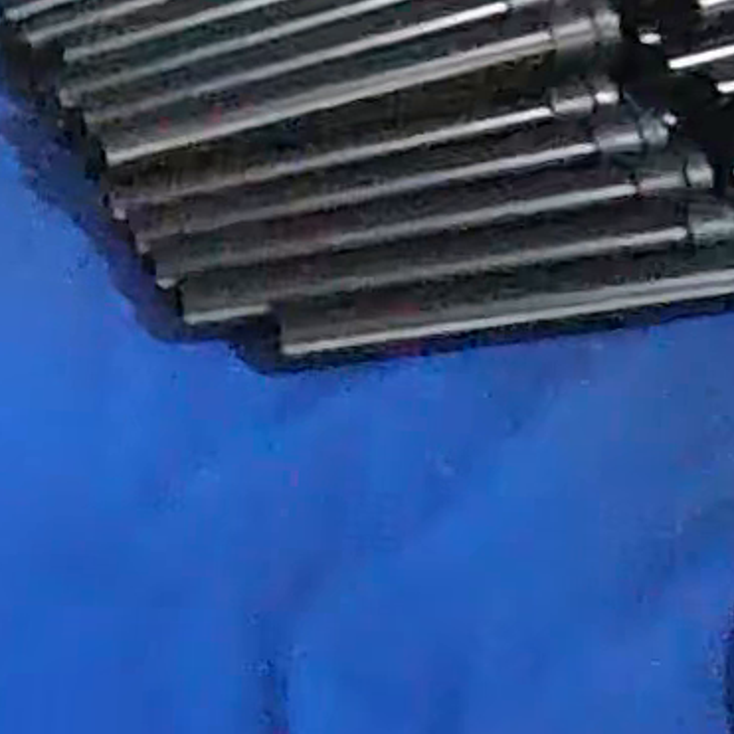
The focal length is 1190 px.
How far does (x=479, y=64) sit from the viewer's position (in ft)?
1.803

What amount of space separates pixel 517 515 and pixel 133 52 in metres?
0.290

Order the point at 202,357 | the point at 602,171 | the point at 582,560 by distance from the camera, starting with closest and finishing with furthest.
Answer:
the point at 582,560 → the point at 202,357 → the point at 602,171

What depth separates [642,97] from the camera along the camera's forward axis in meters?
0.555

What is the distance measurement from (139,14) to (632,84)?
24.0 cm

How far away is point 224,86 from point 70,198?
0.285 feet

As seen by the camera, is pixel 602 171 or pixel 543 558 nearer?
pixel 543 558

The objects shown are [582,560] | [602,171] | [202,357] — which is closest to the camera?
[582,560]

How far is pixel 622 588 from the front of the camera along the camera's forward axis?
40.5 cm

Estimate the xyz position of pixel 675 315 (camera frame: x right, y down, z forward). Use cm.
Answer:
(12.8, -2.1, 48.9)

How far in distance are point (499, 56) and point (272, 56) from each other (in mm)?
107

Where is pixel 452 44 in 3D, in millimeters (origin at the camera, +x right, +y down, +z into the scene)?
(40, -153, 559)

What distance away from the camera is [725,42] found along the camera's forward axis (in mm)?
563

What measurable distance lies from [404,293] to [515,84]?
0.136m

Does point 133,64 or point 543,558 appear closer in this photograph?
point 543,558

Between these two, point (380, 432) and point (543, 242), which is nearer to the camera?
point (380, 432)

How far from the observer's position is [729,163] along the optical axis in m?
0.527

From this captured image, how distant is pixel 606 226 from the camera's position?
502 mm

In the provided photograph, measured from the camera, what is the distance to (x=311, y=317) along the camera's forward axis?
1.539 ft

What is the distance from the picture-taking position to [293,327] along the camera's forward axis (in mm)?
463

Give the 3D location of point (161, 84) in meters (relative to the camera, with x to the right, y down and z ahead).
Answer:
(-0.094, -0.130, 0.541)

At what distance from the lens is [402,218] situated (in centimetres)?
50.9

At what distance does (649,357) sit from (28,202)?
283 mm
